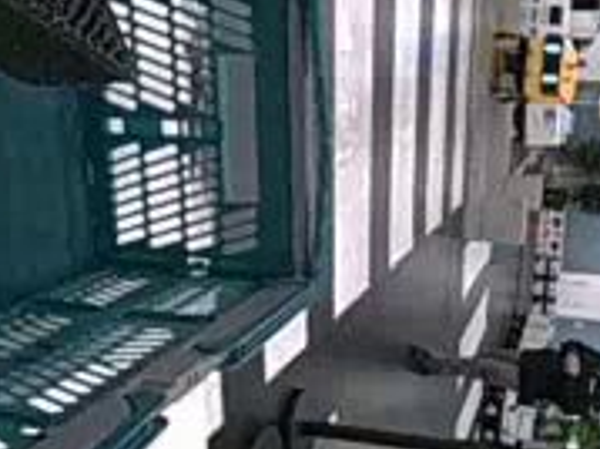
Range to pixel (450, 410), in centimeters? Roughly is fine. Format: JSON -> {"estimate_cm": 671}
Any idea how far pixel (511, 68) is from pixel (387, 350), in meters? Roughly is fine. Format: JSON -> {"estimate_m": 3.64}
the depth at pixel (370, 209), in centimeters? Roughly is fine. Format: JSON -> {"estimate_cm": 372}
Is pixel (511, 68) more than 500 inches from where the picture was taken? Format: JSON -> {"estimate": false}
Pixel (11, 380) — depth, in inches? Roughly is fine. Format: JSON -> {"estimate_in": 13}
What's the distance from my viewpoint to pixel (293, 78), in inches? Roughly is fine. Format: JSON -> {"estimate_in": 17}
